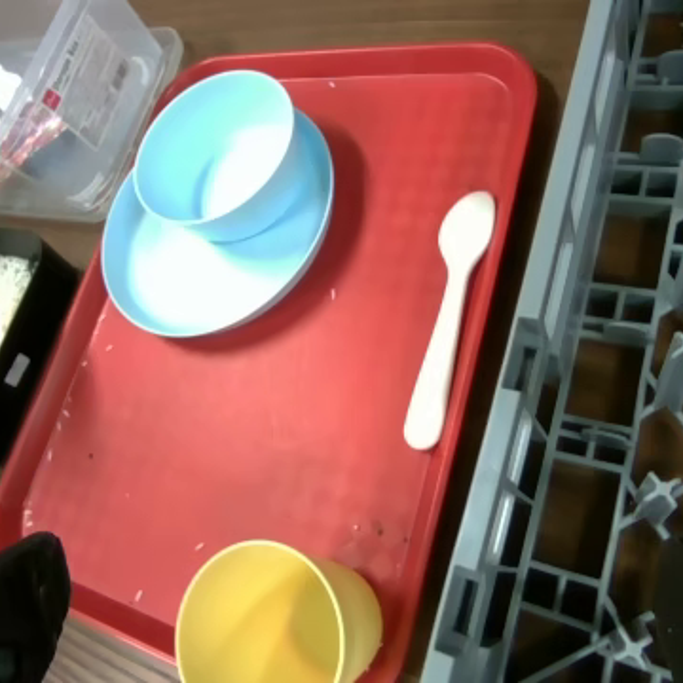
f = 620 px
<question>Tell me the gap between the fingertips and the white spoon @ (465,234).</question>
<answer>0.286 m.</answer>
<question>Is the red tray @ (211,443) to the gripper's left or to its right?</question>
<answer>Pretty sure it's left.</answer>
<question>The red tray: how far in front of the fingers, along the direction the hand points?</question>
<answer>0.246 m along the approach axis.</answer>
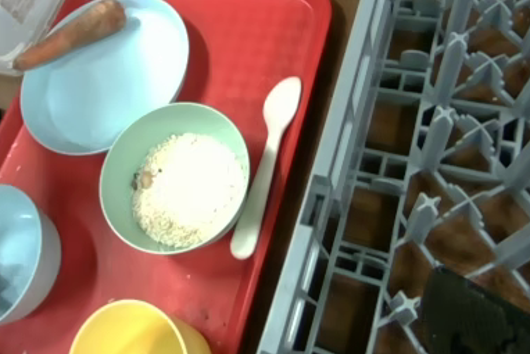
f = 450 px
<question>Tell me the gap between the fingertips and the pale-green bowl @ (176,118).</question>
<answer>0.284 m.</answer>
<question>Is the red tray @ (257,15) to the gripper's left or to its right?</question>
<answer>Pretty sure it's right.</answer>
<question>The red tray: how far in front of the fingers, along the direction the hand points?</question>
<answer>0.364 m along the approach axis.</answer>
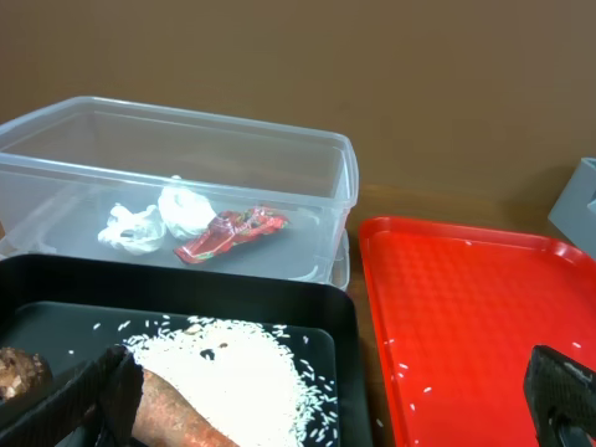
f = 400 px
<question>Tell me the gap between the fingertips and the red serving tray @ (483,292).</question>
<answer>0.364 m.</answer>
